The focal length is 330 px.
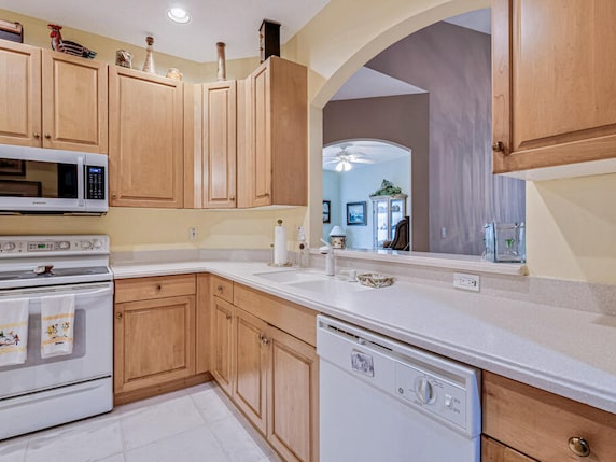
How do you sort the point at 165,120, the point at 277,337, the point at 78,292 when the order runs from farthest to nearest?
the point at 165,120 > the point at 78,292 > the point at 277,337

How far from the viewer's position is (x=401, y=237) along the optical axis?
4456 millimetres

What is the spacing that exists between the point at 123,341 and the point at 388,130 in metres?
3.77

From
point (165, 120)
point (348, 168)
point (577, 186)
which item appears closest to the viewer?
point (577, 186)

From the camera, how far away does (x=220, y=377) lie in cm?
227

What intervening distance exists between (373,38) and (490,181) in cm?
358

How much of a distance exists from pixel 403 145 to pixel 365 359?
147 inches

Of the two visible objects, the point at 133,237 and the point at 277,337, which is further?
the point at 133,237

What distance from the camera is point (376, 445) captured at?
1.03 meters

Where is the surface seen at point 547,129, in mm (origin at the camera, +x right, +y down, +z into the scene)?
(648, -274, 915)

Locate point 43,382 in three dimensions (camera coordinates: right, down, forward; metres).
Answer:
(-1.55, 0.89, 1.87)

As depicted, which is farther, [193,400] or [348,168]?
[348,168]

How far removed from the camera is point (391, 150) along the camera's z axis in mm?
6720

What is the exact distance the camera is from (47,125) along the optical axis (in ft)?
6.91

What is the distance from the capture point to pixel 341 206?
9.35 metres

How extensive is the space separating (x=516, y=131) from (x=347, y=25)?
1.49 m

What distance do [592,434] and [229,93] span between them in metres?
2.67

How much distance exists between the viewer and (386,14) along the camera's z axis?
1.79 metres

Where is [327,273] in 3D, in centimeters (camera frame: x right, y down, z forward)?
(12, 26, 203)

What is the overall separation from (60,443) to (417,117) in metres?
4.51

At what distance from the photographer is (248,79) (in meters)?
2.47

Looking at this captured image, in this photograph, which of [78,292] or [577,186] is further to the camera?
[78,292]

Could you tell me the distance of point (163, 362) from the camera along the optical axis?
7.47 ft
